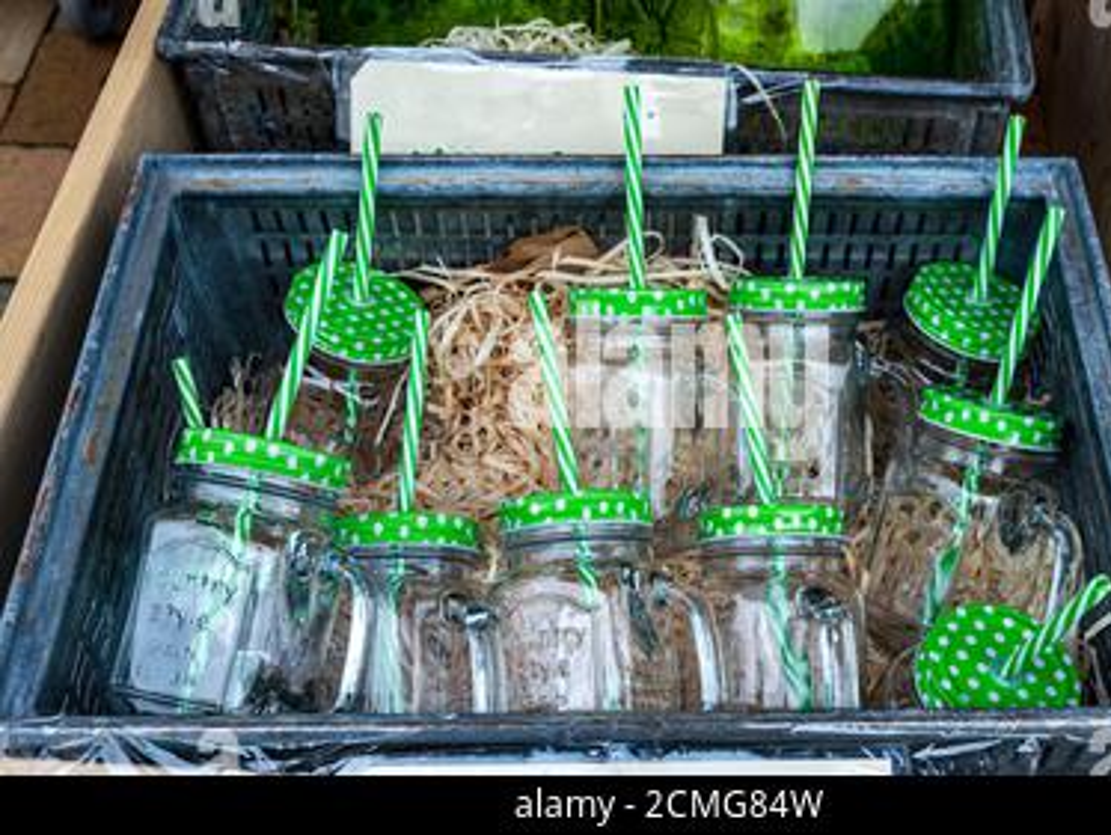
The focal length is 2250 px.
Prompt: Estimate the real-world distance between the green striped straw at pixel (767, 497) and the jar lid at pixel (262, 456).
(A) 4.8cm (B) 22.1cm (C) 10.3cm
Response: (B)

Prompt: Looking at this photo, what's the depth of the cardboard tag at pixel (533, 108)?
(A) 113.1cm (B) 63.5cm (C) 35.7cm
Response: (A)

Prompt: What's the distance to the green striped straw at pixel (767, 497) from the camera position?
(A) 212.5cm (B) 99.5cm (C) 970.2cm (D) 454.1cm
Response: (B)

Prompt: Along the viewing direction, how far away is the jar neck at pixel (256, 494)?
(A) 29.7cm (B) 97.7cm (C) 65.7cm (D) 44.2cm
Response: (B)

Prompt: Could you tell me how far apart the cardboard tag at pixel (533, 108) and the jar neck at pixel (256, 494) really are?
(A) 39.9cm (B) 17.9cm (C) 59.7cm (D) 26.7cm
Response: (D)

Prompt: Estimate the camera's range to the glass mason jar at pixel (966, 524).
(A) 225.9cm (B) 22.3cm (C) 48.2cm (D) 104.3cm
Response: (D)

